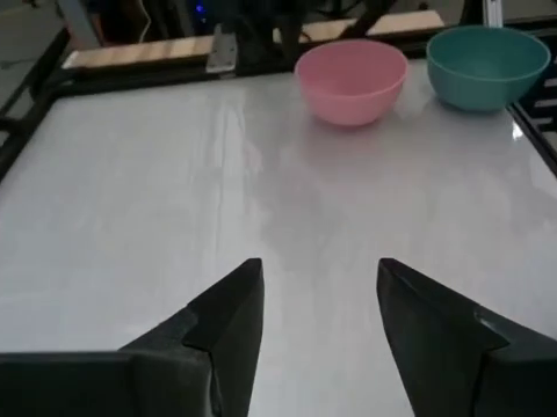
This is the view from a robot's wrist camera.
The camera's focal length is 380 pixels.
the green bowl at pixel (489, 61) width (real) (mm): 144
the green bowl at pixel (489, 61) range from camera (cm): 55
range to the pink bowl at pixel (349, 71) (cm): 56
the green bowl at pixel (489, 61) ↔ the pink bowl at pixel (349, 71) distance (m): 0.20
